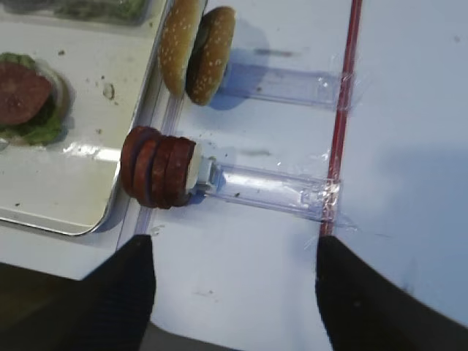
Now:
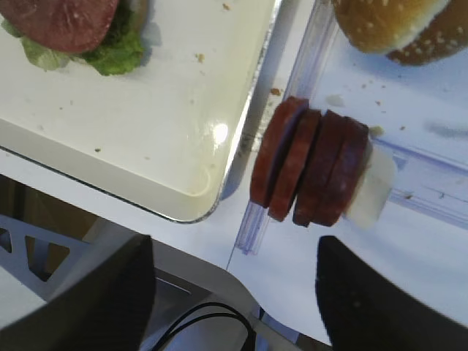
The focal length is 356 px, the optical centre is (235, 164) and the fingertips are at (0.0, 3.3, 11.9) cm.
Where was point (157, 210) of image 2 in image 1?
[56, 230]
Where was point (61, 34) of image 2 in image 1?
[8, 114]
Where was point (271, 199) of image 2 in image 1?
[134, 179]
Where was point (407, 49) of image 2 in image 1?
[196, 89]
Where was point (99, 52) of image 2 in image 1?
[29, 129]
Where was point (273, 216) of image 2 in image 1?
[137, 194]
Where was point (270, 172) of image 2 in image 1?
[131, 162]
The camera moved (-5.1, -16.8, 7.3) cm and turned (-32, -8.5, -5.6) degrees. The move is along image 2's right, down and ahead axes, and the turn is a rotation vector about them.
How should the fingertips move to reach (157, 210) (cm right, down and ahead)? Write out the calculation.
Match in image 1: (56, 230)
Lens distortion: small
Without the rotation = (56, 230) rotated by (32, 8.5, 5.6) degrees = (114, 10)
Shift in y = 10 - 210 = -200 px
Pixels from centre = 10 - 164 = -154 px
Depth = (focal length · move down - pixels from centre · move ahead) / shift = (356 · (-16.8) - (-154) · 7.3) / (-200) = (-5980.8 - (-1124.2)) / (-200) = -4856.6 / (-200) = 24.3 cm
Right of the camera = (x - centre x) · depth / focal length = (157 - 235) · 24.3 / 356 = -5.3 cm
Down from the camera = (y - centre y) · depth / focal length = (210 - 164) · 24.3 / 356 = 3.1 cm
Offset = (right, down, depth) - fingertips = (-5.3, 3.1, 24.3) - (0.0, 3.3, 11.9) = (-5.3, -0.2, 12.4) cm
Is that point where the fingertips would close? no
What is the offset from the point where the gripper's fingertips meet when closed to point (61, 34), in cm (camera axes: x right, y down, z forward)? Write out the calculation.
Match in image 1: (8, 114)
Lens distortion: small
Without the rotation = (8, 114) rotated by (32, 8.5, 5.6) degrees = (41, -144)
Shift in y = -144 - 34 = -178 px
Pixels from centre = -144 - 164 = -308 px
Depth = (focal length · move down - pixels from centre · move ahead) / shift = (356 · (-16.8) - (-308) · 7.3) / (-178) = (-5980.8 - (-2248.4)) / (-178) = -3732.4 / (-178) = 21.0 cm
Right of the camera = (x - centre x) · depth / focal length = (61 - 235) · 21.0 / 356 = -10.3 cm
Down from the camera = (y - centre y) · depth / focal length = (34 - 164) · 21.0 / 356 = -7.7 cm
Offset = (right, down, depth) - fingertips = (-10.3, -7.7, 21.0) - (0.0, 3.3, 11.9) = (-10.3, -11.0, 9.1) cm
Is that point where the fingertips would close? no
